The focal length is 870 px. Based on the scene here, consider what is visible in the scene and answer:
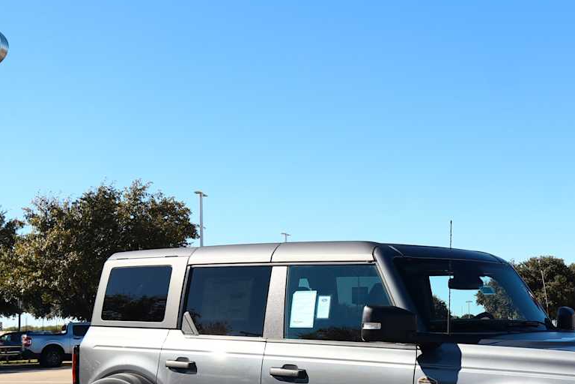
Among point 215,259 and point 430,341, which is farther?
point 215,259

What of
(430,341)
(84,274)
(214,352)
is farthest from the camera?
(84,274)

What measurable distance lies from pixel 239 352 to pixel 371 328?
44.3 inches

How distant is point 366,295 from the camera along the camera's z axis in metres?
4.98

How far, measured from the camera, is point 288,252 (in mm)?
5470

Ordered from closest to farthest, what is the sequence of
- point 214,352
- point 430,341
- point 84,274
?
point 430,341
point 214,352
point 84,274

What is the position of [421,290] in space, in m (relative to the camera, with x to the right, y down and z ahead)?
(0.78, 0.57, 4.95)

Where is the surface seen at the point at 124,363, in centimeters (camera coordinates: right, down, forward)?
(-111, 118, 598)

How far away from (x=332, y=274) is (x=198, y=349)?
3.52ft

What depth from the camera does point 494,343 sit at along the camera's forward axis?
177 inches

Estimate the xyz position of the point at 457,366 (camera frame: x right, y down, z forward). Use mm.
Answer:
(875, 898, 4378)

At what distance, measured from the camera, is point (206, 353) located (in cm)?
553

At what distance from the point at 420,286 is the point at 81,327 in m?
27.8

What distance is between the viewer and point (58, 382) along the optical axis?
21806 mm

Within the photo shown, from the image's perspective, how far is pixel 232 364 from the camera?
5.34 metres

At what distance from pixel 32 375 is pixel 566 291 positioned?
184 ft

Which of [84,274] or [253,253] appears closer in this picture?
[253,253]

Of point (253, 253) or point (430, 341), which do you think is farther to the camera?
point (253, 253)

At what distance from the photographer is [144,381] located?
5.80m

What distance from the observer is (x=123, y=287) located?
20.9 ft

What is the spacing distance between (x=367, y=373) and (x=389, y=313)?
493mm

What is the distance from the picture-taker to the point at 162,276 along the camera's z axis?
6.13 m

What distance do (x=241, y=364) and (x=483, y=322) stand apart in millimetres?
1494
